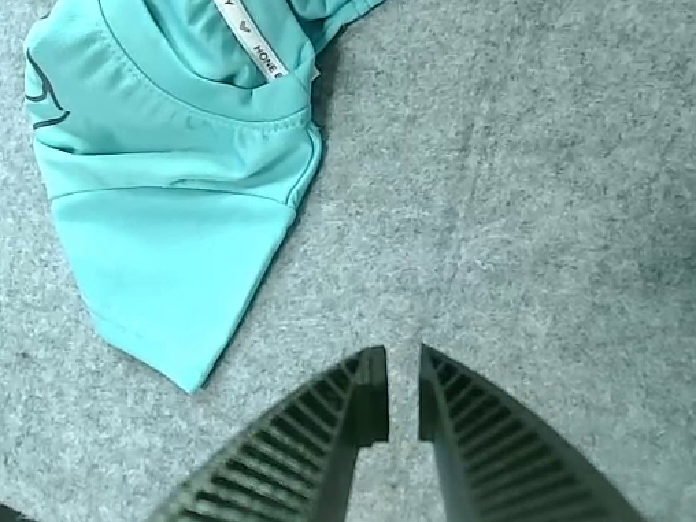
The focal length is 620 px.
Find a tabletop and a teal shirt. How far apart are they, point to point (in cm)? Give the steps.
Tabletop: pixel (644, 202), depth ≈ 24.9 cm
Teal shirt: pixel (180, 202), depth ≈ 30.8 cm
Difference in the image plane ≈ 21.0 cm
Depth difference = 30.8 − 24.9 = 5.9 cm
Straight-line distance = √(difference in the image plane² + depth difference²) = √(21.0² + 5.9²) = 21.8 cm
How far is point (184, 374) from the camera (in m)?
0.300
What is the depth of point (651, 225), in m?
0.247
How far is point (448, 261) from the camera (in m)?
0.271
